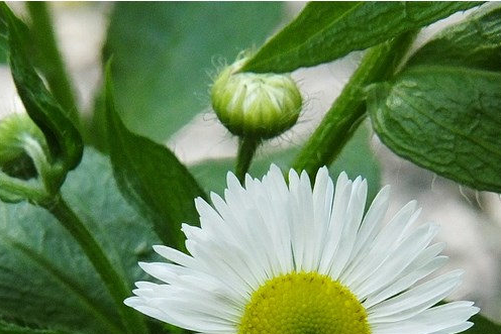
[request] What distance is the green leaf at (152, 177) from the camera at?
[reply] 9.7 cm
